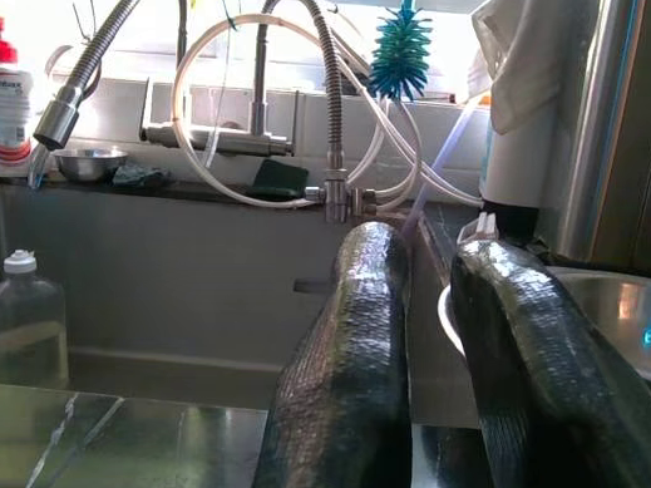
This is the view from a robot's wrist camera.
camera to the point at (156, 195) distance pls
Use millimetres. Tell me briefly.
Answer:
The camera is separated from the point at (156, 195) by 614mm.
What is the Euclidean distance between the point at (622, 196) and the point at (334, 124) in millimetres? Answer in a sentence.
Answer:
The point at (622, 196) and the point at (334, 124) sit about 253mm from each other.
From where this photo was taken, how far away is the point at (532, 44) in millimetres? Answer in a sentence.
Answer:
The photo places the point at (532, 44) at a depth of 454mm.
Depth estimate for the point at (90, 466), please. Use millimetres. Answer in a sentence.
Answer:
Seen from the camera, the point at (90, 466) lies at a depth of 172mm.
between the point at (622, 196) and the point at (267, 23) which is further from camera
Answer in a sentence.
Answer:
Comparing the point at (267, 23) and the point at (622, 196), the more distant object is the point at (267, 23).
